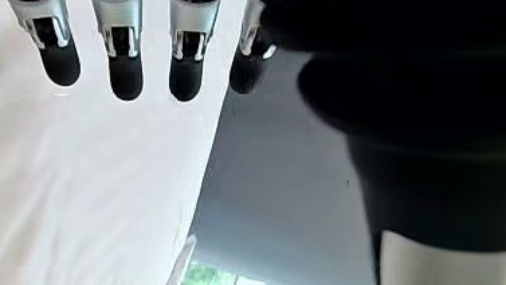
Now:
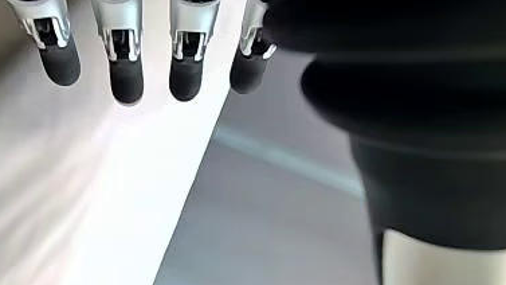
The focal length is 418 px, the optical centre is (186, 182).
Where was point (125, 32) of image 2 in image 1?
on the gripper
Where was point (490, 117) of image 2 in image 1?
on the gripper
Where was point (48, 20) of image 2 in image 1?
on the gripper
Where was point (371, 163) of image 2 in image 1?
on the gripper
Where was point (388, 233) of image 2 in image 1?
on the gripper
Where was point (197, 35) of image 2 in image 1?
on the gripper
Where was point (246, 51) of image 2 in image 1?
on the gripper
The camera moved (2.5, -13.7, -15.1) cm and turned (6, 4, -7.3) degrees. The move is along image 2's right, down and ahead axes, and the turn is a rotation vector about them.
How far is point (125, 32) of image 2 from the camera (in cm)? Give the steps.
Match in image 1: it moves with the camera, so can't triangulate
Depth ≈ 14.9 cm
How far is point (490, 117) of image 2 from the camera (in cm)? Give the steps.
Match in image 1: it moves with the camera, so can't triangulate
Depth ≈ 5.3 cm
